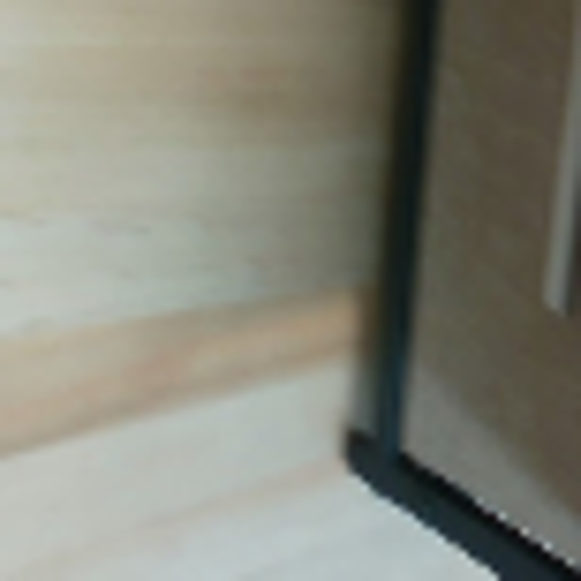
Q1. what's the real distance the spot at pixel (343, 215) to the spot at pixel (71, 313)
a) 11.5 centimeters
b) 16.2 centimeters
c) 5.7 centimeters
d) 8.1 centimeters
A1. b

Q2. Could you estimate how far the spot at pixel (328, 365) is from the camera?
a) 50.7 centimeters
b) 85.4 centimeters
A2. a

Q3. How far are the spot at pixel (328, 365) and the spot at pixel (3, 479) from each other?
a) 12.3 centimeters
b) 8.2 centimeters
c) 18.5 centimeters
A3. c

Q4. What's the distance to the spot at pixel (479, 56) from the camera position?
a) 11.3 centimeters
b) 48.0 centimeters
c) 23.3 centimeters
A4. b

